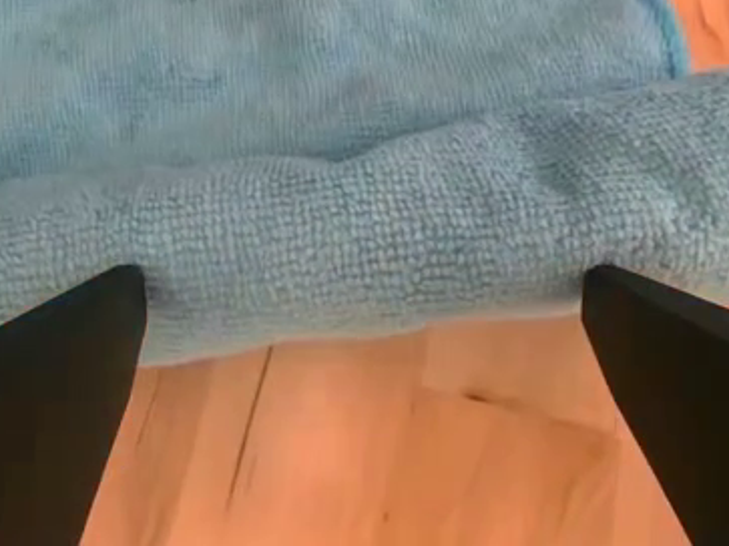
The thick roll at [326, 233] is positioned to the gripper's left.
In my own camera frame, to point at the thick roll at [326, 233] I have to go up.
